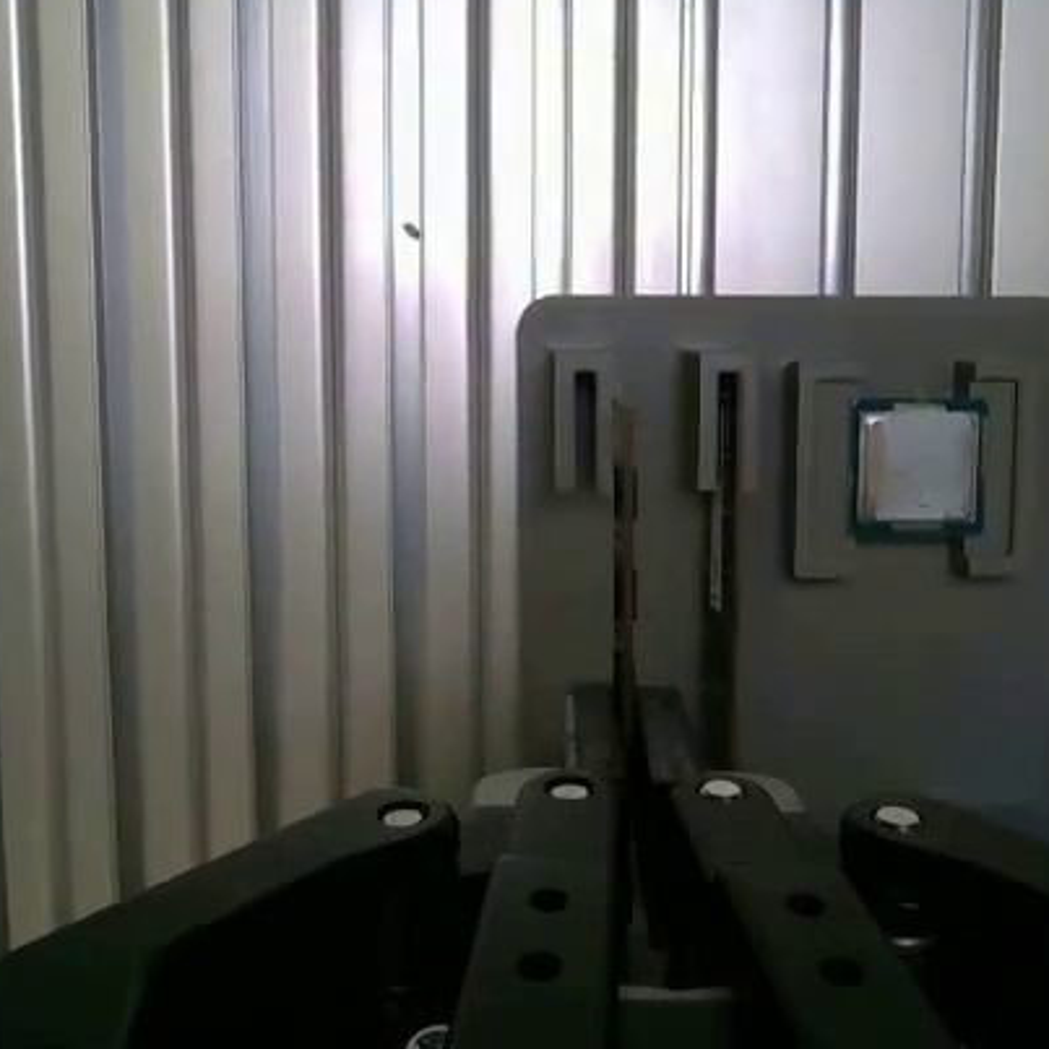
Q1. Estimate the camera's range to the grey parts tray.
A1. 11 in

